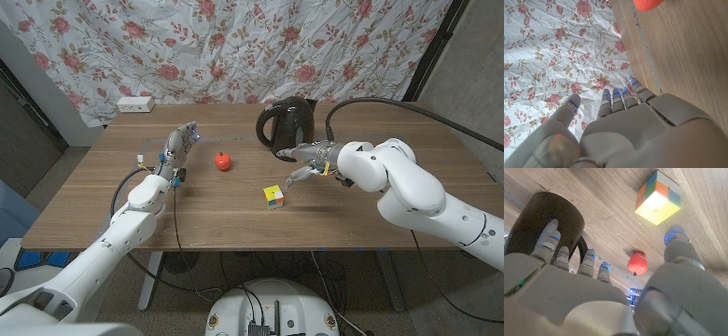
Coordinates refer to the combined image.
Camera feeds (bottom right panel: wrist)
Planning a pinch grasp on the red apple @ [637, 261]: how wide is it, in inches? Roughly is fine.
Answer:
2 in.
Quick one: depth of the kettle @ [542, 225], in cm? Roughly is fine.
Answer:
28 cm.
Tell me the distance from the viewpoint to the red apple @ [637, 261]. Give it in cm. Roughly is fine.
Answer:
39 cm.
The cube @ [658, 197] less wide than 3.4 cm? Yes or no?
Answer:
No.
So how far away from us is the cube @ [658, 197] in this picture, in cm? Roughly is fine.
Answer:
19 cm.
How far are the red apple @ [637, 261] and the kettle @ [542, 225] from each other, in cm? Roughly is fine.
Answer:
27 cm.
